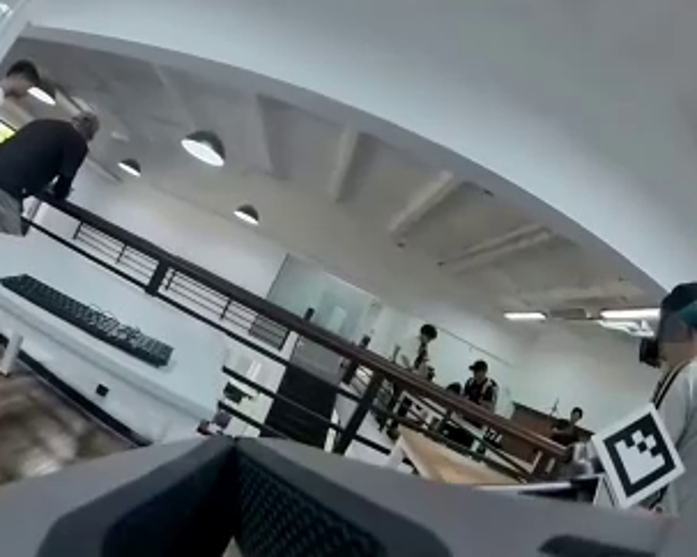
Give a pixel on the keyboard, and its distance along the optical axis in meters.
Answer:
(86, 318), 0.596 meters

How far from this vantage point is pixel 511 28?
5.742 feet

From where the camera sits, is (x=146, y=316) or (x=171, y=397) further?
(x=146, y=316)

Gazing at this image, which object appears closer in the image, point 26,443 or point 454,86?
point 26,443

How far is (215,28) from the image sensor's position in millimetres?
1608

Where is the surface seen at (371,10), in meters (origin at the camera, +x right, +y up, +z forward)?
(0.217, 1.454, 1.685)

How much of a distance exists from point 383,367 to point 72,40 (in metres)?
2.935

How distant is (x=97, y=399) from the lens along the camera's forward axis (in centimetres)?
139.9

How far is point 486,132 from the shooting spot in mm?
1738

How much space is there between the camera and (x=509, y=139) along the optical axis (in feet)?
5.741

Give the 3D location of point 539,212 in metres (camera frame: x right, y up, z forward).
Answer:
(1.033, 0.336, 1.869)

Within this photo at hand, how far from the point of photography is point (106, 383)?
55.1cm

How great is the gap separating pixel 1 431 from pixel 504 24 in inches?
123.48

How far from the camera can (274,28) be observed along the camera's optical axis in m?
1.639

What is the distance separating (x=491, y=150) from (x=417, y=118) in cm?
40.0

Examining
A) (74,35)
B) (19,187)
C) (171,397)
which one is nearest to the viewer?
(171,397)

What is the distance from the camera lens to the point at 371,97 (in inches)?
66.17

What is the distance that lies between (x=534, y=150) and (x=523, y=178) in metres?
0.172
